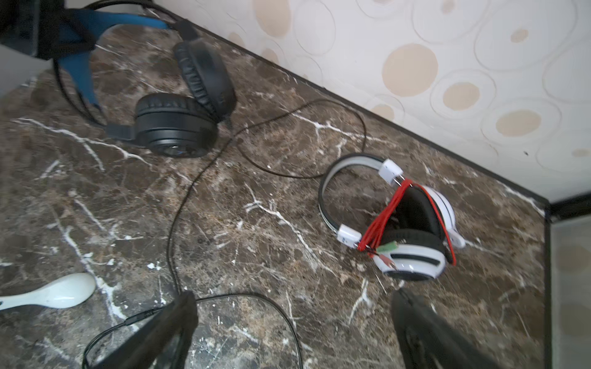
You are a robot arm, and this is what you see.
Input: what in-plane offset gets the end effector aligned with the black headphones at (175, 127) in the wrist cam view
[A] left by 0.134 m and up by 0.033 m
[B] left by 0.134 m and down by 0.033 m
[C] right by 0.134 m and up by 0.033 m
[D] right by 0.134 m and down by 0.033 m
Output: [A]
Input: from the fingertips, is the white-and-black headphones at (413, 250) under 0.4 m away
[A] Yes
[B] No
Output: [A]
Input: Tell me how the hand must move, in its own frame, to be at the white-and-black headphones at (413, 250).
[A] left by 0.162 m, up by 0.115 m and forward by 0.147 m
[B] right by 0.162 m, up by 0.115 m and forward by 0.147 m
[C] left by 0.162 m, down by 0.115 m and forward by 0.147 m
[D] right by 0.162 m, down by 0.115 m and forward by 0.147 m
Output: [D]
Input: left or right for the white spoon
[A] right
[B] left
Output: [B]
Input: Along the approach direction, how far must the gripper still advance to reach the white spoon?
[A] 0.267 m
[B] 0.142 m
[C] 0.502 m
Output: [B]
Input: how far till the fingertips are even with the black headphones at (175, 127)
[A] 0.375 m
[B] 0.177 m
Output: [B]
